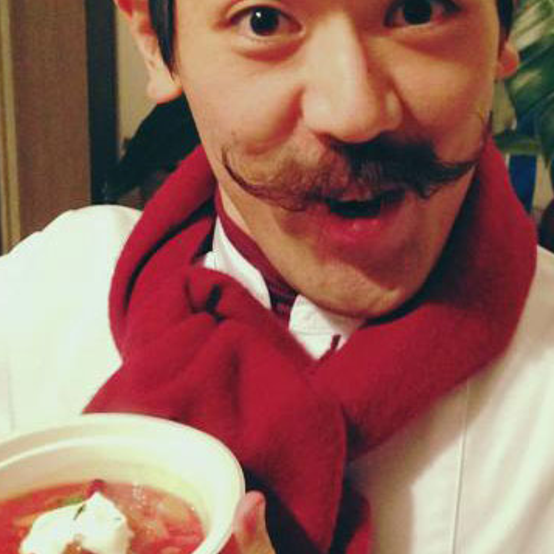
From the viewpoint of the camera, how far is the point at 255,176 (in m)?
0.83

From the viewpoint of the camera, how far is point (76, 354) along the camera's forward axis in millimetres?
1065

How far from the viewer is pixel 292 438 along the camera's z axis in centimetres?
81

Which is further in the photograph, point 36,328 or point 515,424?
point 36,328

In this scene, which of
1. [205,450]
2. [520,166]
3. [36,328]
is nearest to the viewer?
[205,450]

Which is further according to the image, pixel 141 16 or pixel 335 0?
pixel 141 16

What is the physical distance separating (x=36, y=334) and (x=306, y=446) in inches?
15.6

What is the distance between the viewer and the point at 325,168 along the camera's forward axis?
79cm

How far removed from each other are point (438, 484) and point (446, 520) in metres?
0.03

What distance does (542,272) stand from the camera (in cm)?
100

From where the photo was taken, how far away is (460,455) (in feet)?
2.89

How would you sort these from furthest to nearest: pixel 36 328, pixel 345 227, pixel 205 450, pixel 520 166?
1. pixel 520 166
2. pixel 36 328
3. pixel 345 227
4. pixel 205 450

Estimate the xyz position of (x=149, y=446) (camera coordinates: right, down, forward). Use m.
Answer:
(-0.08, 0.11, 0.72)

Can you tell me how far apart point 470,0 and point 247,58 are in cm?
17

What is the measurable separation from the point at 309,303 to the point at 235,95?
8.0 inches

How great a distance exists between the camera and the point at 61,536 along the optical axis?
62cm

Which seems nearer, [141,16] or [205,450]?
[205,450]

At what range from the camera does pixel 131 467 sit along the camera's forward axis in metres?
0.73

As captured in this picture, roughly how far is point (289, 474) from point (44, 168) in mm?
1822

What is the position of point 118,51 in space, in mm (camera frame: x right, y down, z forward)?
(-478, -681, 3265)

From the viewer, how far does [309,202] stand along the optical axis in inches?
32.1

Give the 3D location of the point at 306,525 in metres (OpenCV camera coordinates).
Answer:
(0.02, 0.18, 0.80)

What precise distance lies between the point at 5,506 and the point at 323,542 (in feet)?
0.78
